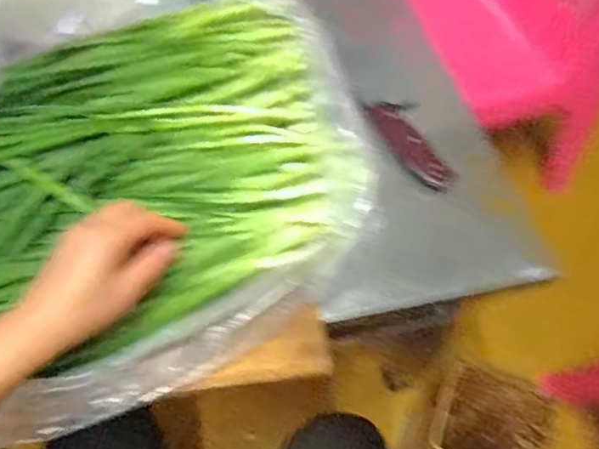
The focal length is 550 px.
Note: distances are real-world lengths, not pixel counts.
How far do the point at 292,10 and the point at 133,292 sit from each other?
1.004ft

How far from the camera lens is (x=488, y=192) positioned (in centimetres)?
114.1

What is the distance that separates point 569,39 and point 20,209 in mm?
891

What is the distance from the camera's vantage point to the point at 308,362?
48.9 cm

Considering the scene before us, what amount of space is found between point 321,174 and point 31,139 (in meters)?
0.255

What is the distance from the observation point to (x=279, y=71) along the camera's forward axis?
0.520m

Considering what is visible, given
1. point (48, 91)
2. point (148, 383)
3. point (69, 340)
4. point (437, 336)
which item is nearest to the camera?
point (69, 340)

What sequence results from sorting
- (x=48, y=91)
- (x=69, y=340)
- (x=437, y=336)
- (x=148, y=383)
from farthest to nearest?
(x=437, y=336) → (x=48, y=91) → (x=148, y=383) → (x=69, y=340)

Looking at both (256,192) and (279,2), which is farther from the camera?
(279,2)

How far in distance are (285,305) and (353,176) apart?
12.3 cm

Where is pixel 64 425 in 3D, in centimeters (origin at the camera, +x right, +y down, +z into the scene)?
(-19.7, 16.7, 43.4)

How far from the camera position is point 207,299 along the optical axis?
1.455 ft

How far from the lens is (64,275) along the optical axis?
357 millimetres

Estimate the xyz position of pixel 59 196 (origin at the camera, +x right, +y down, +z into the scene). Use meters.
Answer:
(-0.206, -0.024, 0.443)

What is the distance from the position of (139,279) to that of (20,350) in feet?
0.298

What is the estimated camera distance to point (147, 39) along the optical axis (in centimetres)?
51.9

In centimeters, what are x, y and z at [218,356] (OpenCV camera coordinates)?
(-7.1, 11.1, 45.9)

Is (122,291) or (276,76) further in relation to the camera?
(276,76)

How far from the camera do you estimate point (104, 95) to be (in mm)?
516

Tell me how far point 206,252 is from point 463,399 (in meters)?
0.422

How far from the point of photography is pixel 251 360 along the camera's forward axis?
48.6cm

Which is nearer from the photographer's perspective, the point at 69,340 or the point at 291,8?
the point at 69,340

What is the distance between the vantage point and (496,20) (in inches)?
41.69
